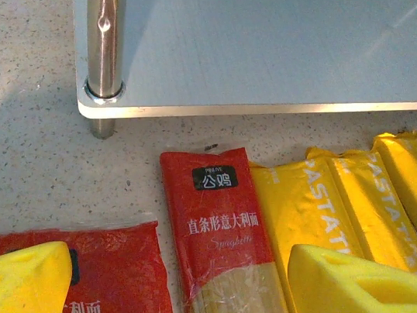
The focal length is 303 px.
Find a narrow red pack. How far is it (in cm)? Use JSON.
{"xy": [225, 235], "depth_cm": 24.0}
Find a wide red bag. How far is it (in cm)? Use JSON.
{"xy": [93, 281], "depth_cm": 20.2}
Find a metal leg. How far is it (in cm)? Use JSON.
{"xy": [103, 33], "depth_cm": 17.5}
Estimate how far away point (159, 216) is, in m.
0.265
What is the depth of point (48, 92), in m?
0.294
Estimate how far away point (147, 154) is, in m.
0.288
